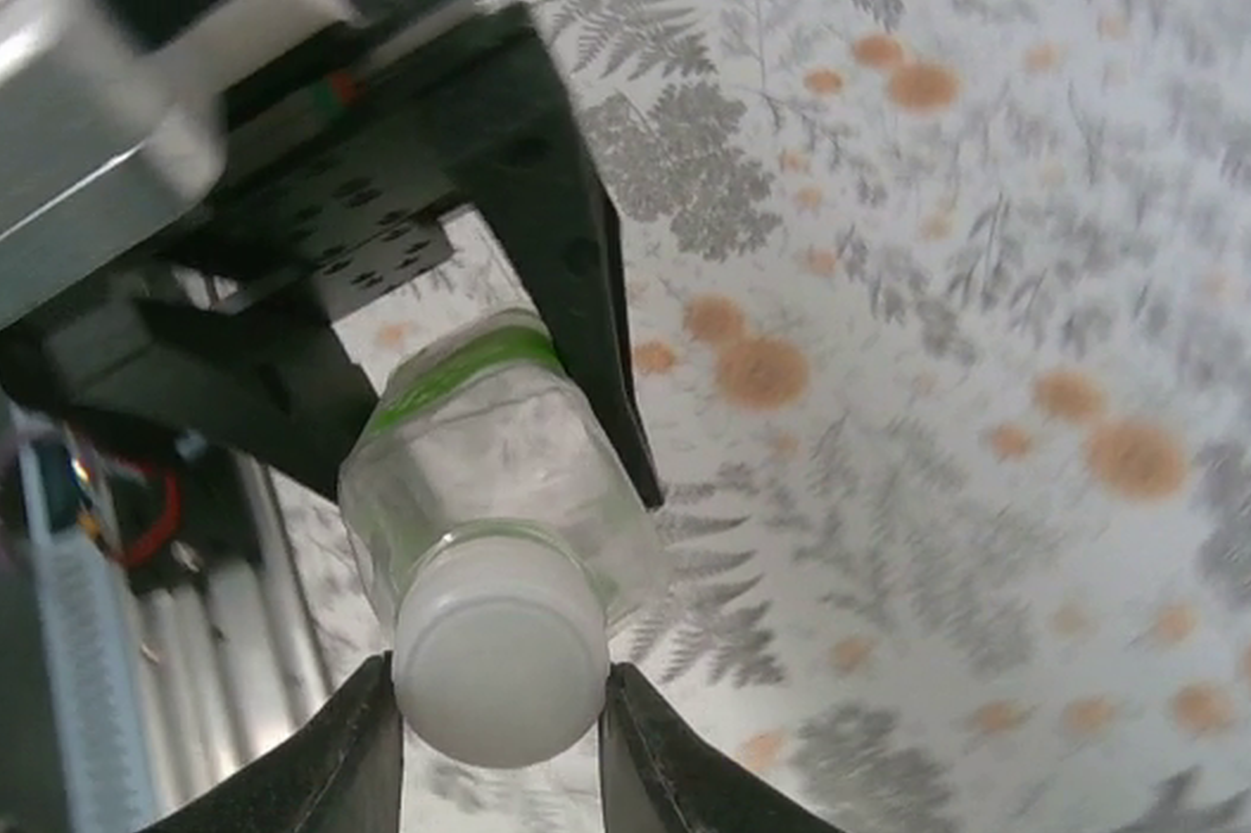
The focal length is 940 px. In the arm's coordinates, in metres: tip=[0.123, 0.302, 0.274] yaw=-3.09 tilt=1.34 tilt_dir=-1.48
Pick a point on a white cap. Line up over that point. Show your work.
White cap: at (494, 656)
Going straight down, the gripper lands at: (506, 678)
Error right in the picture ≈ 0.000 m
Error up in the picture ≈ -0.002 m
Picture right, in the arm's axes = (cos(yaw), sin(yaw)) = (cos(-3.09), sin(-3.09)) = (-0.999, -0.052)
Picture up, in the arm's axes = (-sin(yaw), cos(yaw)) = (0.052, -0.999)
Move = error right * picture right + error up * picture up = 0.000 * (-0.999, -0.052) + (-0.002) * (0.052, -0.999) = (0.000, 0.002) m
Target = tip + move = (0.123, 0.302) + (0.000, 0.002) = (0.123, 0.304) m
Length of the move = sqrt(0.000^2 + 0.002^2) = 0.002 m
Lined up to begin with (within 0.02 m)? 0.002 < 0.02, so yes
